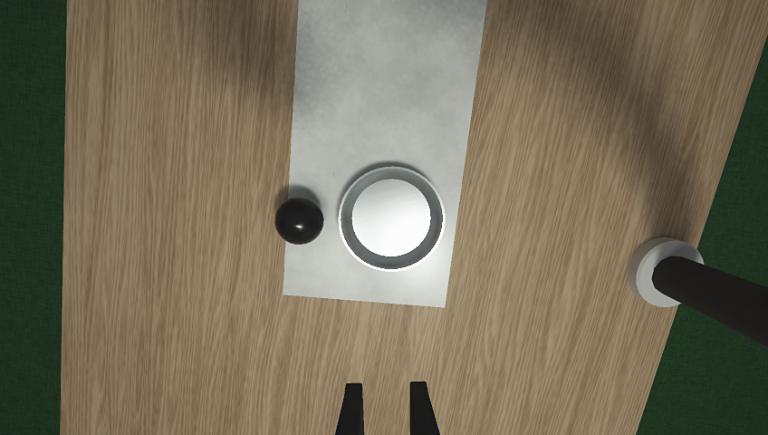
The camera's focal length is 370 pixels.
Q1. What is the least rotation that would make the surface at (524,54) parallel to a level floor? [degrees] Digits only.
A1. 0

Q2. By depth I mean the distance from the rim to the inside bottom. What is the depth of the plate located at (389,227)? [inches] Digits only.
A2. 0.5

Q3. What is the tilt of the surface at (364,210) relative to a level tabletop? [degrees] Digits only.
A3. 0

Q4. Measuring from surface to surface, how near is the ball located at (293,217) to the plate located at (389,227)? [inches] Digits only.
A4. 0.7

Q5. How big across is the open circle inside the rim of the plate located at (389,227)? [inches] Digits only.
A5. 4.9

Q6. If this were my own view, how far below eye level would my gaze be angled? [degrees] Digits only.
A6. 79

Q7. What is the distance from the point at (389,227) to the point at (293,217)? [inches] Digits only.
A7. 4.8

